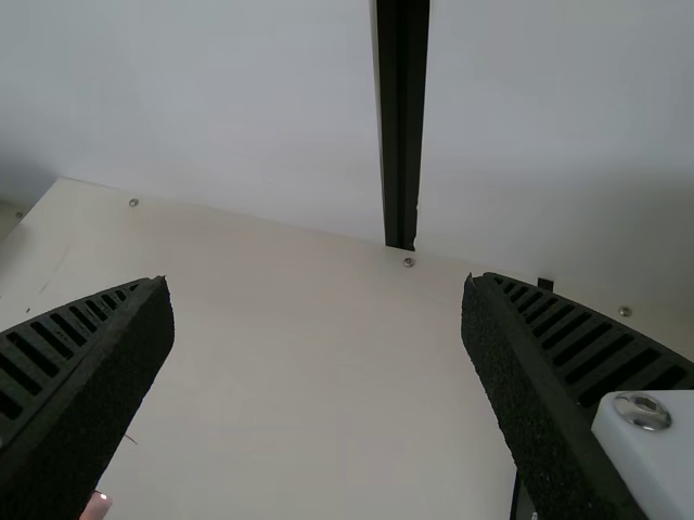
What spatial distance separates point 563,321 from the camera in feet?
0.28

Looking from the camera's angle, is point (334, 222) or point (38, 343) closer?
point (38, 343)

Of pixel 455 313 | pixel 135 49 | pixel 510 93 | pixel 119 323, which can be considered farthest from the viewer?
pixel 455 313

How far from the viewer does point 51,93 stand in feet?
1.73

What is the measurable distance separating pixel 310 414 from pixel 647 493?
0.44 meters

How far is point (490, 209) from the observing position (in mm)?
452

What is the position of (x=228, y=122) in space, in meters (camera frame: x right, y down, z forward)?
(-0.132, -0.150, 0.468)

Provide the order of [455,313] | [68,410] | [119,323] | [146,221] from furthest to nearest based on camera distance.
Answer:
[146,221] → [455,313] → [119,323] → [68,410]

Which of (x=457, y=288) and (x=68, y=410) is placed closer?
(x=68, y=410)

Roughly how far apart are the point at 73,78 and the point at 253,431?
0.45 metres

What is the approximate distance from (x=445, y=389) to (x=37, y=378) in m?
0.44

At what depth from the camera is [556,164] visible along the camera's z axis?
37.5 centimetres

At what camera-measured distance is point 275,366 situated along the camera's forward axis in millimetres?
499

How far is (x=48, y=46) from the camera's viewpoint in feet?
1.50

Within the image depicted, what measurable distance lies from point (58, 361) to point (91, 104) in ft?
1.83

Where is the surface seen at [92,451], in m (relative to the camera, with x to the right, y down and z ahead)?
(-0.045, 0.034, 0.074)

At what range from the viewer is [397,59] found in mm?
338

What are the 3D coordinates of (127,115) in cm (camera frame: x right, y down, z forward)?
(-26.9, -17.6, 51.6)

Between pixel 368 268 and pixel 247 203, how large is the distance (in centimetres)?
19.4

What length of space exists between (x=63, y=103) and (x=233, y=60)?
294 millimetres

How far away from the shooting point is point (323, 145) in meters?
0.45

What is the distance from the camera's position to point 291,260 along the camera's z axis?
577 millimetres

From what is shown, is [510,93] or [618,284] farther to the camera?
[618,284]
